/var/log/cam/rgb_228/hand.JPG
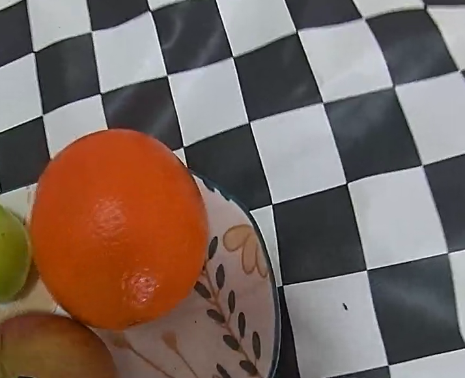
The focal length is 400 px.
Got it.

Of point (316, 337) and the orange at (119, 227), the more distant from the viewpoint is point (316, 337).
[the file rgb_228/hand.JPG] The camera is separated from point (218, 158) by 20.7 cm.
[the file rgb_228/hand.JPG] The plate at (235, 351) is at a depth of 16.9 cm.
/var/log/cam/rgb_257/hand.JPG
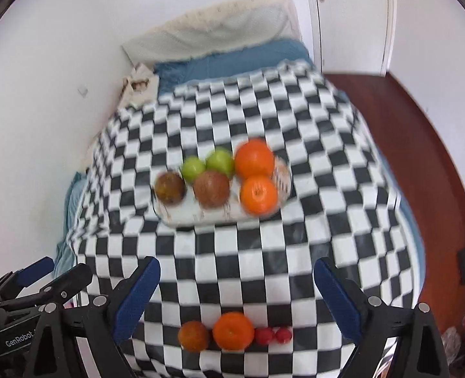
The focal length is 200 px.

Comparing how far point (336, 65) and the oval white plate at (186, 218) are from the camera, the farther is point (336, 65).
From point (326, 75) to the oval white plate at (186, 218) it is 206.5 cm.
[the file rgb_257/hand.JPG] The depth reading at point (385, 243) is 26.7 cm.
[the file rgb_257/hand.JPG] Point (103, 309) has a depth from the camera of 5.8 cm.
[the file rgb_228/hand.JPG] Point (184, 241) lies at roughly 15.2 cm from the camera.
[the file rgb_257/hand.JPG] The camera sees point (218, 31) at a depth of 130.5 cm.
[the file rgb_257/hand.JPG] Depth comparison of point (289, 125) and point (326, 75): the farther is point (326, 75).
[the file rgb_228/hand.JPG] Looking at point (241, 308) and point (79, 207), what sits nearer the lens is point (79, 207).
